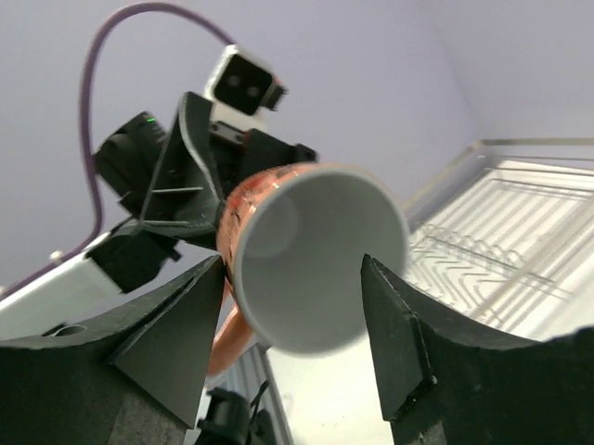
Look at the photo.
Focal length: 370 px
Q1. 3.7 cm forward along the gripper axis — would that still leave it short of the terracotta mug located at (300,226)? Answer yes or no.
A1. yes

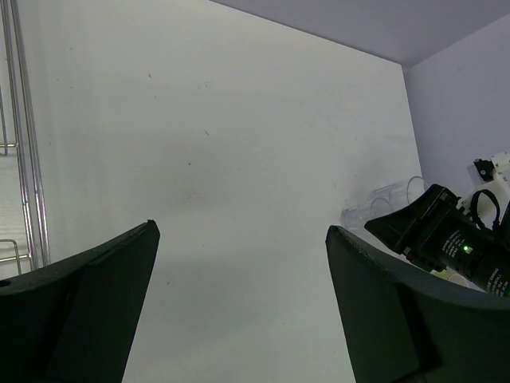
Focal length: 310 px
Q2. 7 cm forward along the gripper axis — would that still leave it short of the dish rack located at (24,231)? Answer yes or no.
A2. yes

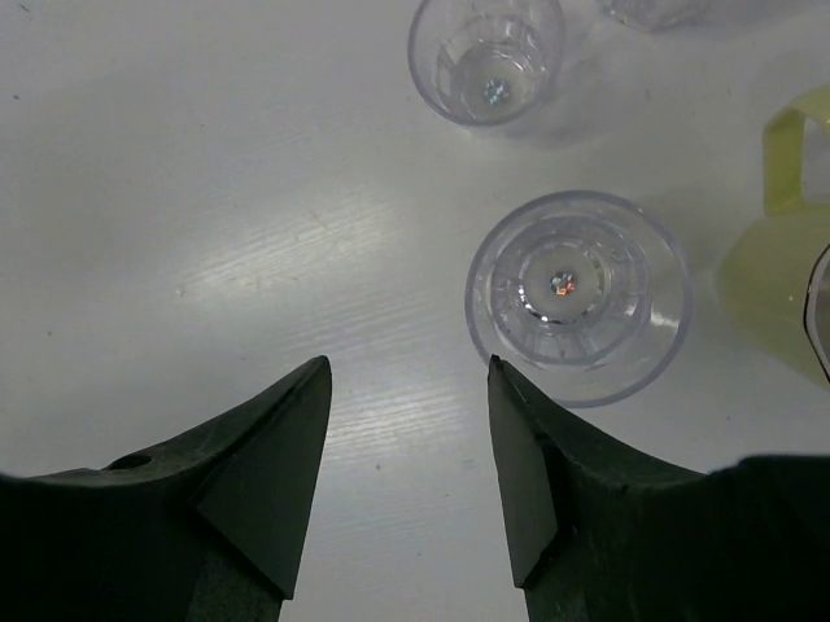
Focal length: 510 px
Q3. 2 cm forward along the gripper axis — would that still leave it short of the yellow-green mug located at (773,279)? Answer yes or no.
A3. yes

